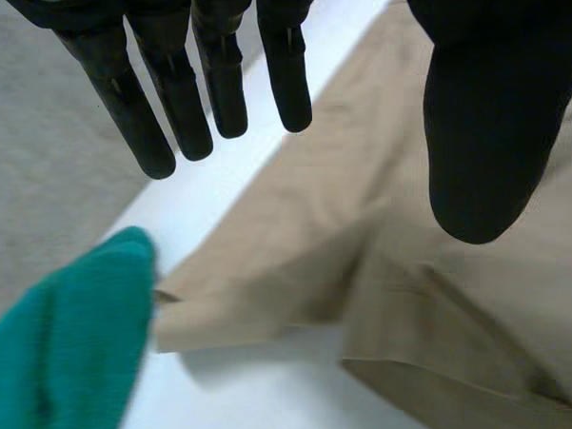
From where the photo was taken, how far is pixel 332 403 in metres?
0.20

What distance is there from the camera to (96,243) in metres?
0.66

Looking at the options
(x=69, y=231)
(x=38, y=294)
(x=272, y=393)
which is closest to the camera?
(x=272, y=393)

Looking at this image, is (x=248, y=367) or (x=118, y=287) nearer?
(x=248, y=367)

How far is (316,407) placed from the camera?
202 millimetres

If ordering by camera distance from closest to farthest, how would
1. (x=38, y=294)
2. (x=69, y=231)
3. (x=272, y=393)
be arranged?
(x=272, y=393), (x=38, y=294), (x=69, y=231)

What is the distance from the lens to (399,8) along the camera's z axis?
0.49m

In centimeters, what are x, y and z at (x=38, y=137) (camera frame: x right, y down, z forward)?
(-39.4, -12.3, 58.7)

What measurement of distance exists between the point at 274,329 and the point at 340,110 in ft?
0.81

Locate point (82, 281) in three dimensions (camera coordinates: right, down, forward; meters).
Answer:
(-0.182, 0.059, 0.330)

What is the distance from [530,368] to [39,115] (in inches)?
27.15

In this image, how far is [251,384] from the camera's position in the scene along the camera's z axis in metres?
0.24

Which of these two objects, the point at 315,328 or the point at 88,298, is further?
the point at 88,298

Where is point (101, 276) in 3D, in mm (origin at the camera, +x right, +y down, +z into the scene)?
(-170, 57, 341)

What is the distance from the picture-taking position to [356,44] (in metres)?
0.49

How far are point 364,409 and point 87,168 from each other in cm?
61.4

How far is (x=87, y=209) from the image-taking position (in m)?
0.64

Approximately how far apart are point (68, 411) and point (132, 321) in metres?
0.08

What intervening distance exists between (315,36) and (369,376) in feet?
1.94

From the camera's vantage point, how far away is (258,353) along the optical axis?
0.826 ft

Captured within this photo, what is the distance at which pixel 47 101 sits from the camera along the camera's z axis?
588mm

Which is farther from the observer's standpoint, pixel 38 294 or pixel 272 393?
pixel 38 294

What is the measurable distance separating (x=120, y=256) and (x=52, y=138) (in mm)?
351
